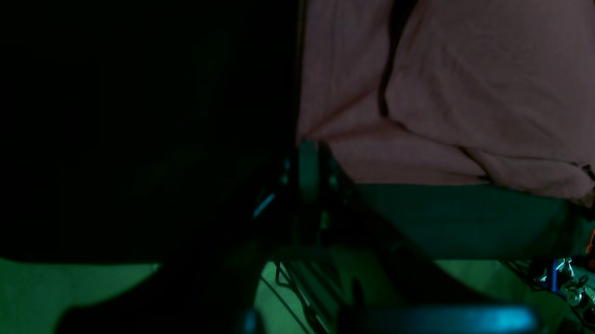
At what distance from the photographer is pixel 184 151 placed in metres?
0.141

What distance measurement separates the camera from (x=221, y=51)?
13.9cm

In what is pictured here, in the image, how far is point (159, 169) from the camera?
0.138 meters
